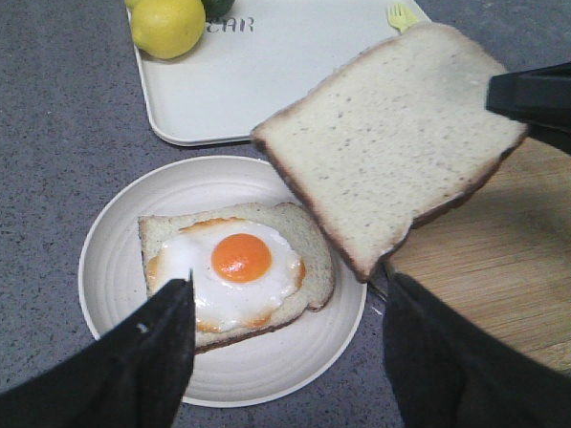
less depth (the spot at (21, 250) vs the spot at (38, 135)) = the spot at (21, 250)
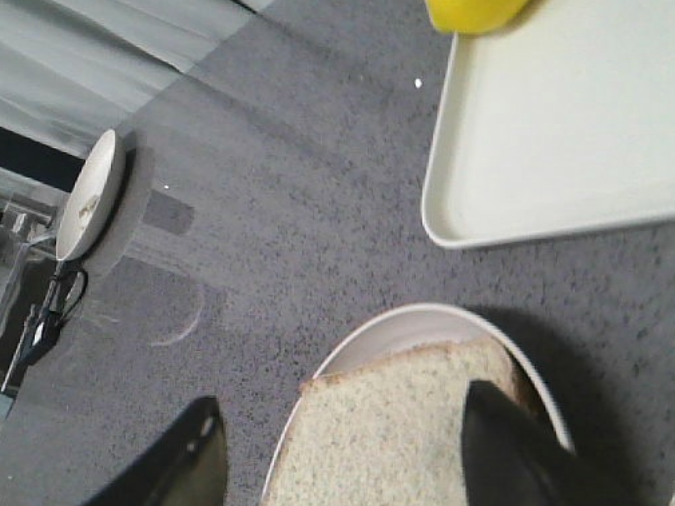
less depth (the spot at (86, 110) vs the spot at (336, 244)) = the spot at (336, 244)
